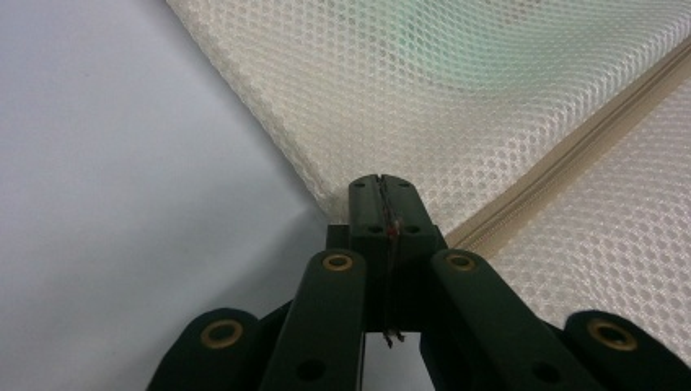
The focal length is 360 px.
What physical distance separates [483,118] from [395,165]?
0.141 feet

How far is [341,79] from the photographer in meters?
0.137

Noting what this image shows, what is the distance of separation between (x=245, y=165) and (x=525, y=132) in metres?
0.096

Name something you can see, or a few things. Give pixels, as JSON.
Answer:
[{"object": "mesh bag", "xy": [457, 90]}]

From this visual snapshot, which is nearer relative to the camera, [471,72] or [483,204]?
[483,204]

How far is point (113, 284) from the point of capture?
0.096 meters

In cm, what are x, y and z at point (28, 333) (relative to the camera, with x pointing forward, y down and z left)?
(8.8, 3.4, 8.0)

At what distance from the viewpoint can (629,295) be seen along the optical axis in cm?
10.5

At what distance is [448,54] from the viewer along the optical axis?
15.0cm

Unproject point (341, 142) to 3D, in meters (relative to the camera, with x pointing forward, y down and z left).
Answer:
(0.110, -0.017, 0.001)

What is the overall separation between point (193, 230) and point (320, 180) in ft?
0.135

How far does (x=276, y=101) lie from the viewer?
0.126 m

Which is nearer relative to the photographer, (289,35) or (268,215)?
(268,215)

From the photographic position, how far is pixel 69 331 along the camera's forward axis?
0.295ft

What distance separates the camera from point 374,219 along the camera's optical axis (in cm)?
8.1

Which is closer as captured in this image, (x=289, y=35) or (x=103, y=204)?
(x=103, y=204)

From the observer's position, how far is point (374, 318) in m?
0.079

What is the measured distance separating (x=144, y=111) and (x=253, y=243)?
60 millimetres
